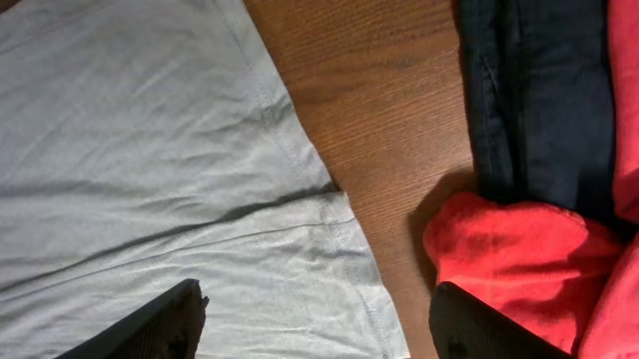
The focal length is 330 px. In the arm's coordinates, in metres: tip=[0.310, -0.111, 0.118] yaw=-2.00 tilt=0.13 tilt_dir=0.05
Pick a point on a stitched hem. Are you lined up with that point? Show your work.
Stitched hem: at (344, 203)
Going straight down, the gripper lands at: (329, 173)
Offset right in the picture: about 0.011 m
Offset up in the picture: about -0.021 m
Picture right, in the arm's axes = (cos(yaw), sin(yaw)) = (cos(-2.00), sin(-2.00)) = (-0.416, -0.909)
Picture up, in the arm's axes = (-sin(yaw), cos(yaw)) = (0.909, -0.416)
Move = offset right * picture right + offset up * picture up = 0.011 * (-0.416, -0.909) + (-0.021) * (0.909, -0.416) = (-0.024, -0.001) m
New position = tip + move = (0.310, -0.111) + (-0.024, -0.001) = (0.286, -0.112) m
Length of the move = sqrt((-0.024)^2 + (-0.001)^2) = 0.024 m
Lined up (within 0.02 m)? 0.024 >= 0.02, so no
